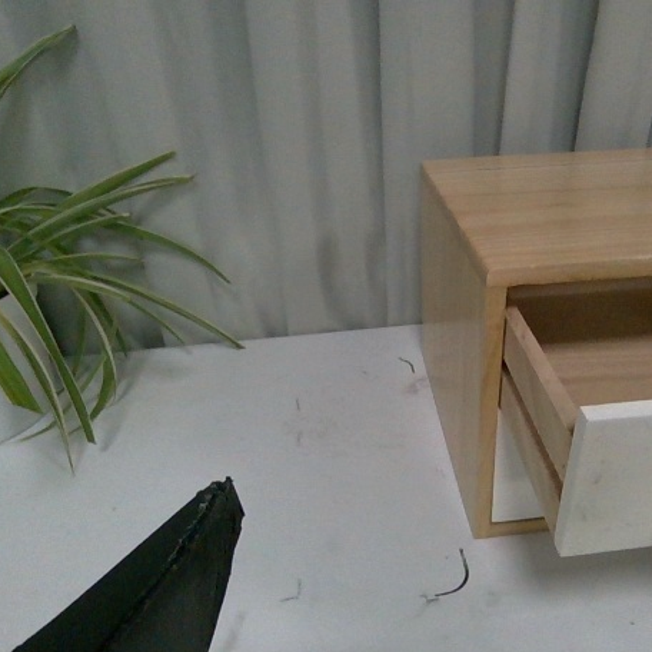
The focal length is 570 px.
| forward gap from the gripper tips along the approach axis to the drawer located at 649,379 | 0.215 m |
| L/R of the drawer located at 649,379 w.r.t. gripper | right |
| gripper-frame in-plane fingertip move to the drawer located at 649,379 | 0.144 m right, then 0.119 m down |
